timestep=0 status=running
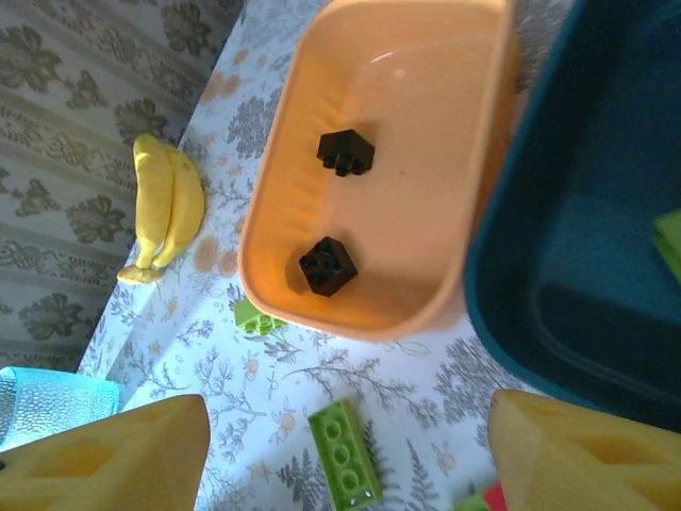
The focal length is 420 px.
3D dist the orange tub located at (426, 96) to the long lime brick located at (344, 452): 0.260 m
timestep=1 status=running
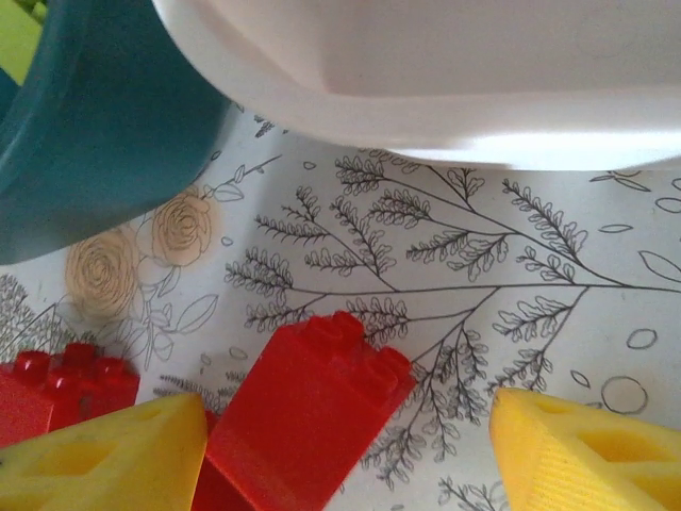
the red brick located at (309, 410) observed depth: 0.091 m
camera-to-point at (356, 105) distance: 0.053 m
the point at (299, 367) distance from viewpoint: 0.092 m
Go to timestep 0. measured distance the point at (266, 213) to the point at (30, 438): 0.311 m
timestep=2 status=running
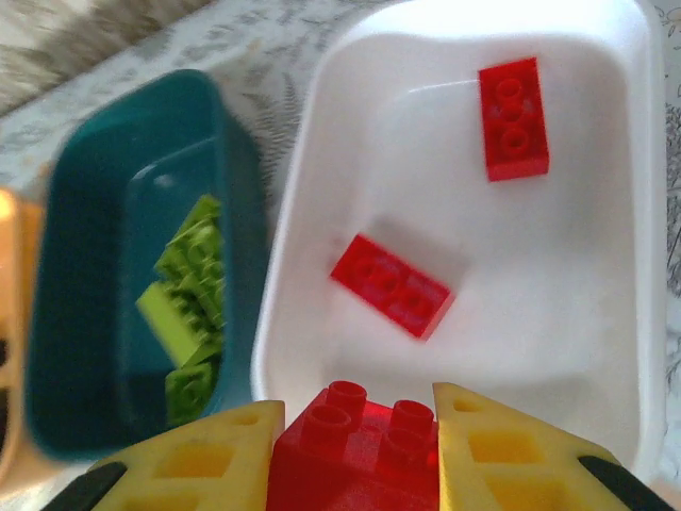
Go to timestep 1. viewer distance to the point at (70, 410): 0.125 m
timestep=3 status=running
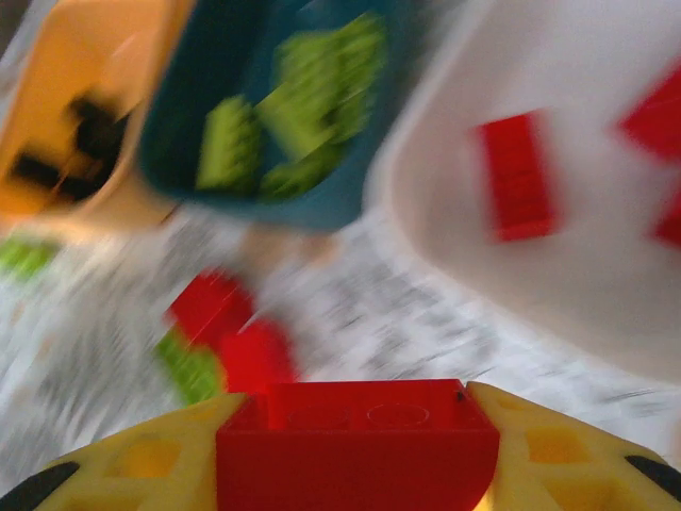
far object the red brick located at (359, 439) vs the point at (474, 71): the point at (474, 71)
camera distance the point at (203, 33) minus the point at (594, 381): 0.108 m
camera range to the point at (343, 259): 0.262 m
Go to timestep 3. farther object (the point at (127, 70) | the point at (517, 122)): the point at (127, 70)
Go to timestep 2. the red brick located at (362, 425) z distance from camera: 0.078 m
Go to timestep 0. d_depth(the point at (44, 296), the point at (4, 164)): 0.070 m
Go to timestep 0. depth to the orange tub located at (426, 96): 0.313 m
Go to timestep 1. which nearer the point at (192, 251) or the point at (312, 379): the point at (312, 379)
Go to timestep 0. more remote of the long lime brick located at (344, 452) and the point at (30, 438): the point at (30, 438)
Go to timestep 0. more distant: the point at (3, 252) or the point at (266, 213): the point at (3, 252)
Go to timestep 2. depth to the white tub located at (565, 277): 0.213 m
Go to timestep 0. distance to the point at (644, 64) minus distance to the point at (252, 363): -0.114 m
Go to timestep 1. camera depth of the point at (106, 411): 0.138 m
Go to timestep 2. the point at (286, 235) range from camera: 0.214 m
